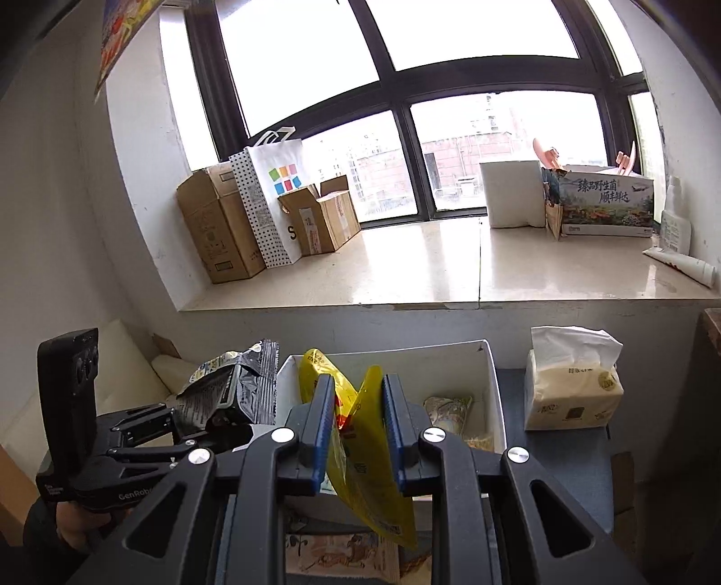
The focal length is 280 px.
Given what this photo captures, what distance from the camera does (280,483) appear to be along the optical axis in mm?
63

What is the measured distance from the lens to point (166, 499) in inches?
1.78

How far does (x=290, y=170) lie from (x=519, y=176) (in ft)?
2.338

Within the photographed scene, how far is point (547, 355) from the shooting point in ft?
0.935

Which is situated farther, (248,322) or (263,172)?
(263,172)

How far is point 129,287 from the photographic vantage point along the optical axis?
94.7cm

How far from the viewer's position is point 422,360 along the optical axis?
0.358 metres

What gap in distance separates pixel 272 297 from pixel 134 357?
0.933m

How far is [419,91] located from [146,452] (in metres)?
0.997

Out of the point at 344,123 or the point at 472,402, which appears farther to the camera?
the point at 344,123

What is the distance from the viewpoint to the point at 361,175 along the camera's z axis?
92.3 centimetres

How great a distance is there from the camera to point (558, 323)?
13.36 inches

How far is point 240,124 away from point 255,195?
0.551m

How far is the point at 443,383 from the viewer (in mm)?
367

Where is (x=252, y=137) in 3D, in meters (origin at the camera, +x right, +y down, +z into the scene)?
(-0.446, -0.754, 0.970)

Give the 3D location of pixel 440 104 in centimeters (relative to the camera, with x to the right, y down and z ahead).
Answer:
(27.1, -66.3, 67.1)

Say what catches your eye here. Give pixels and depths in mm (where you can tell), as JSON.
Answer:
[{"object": "windowsill", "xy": [405, 265], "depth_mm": 580}, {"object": "tissue pack", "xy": [572, 387], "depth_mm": 253}, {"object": "dotted paper bag", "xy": [270, 202], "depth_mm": 764}, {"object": "blue table", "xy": [577, 455]}, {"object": "printed carton", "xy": [604, 202]}, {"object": "long pink pack", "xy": [338, 558]}]

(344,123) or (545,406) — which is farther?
(344,123)
